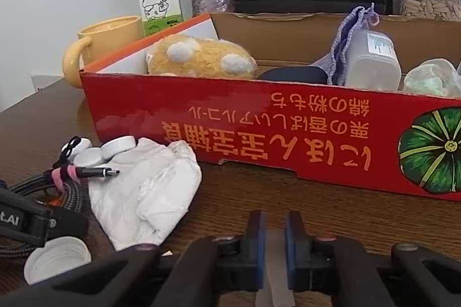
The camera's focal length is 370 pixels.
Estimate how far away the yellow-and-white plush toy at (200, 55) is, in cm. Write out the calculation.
True size ~ 9.6 cm
Edge pixels: (150, 53), (253, 59)
Size in pixels = sqrt((253 - 150)**2 + (59 - 53)**2) = 103 px
Depth = focal length * true size / size in pixels = 370 * 9.6 / 103 = 34.5 cm
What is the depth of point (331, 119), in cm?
21.6
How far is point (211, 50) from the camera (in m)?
0.336
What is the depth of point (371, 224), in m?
0.206
